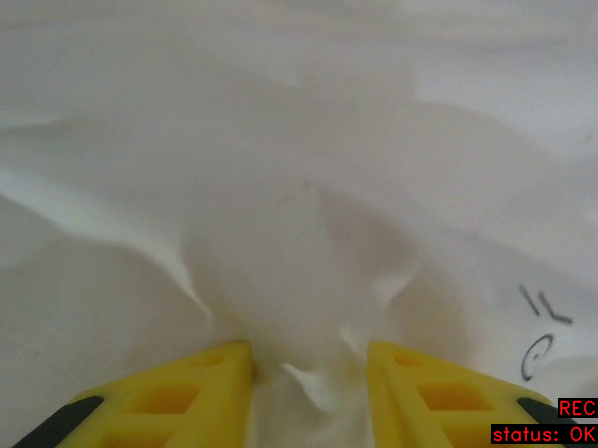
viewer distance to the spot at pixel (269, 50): 4 inches
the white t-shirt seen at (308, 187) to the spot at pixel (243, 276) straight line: 1 inch
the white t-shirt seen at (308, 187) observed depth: 4 inches
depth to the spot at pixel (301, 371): 4 inches
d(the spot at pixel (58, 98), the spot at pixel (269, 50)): 2 inches
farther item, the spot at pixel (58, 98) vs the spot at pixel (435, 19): the spot at pixel (435, 19)
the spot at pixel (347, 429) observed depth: 4 inches
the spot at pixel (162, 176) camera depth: 4 inches
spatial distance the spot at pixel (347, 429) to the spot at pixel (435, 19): 5 inches
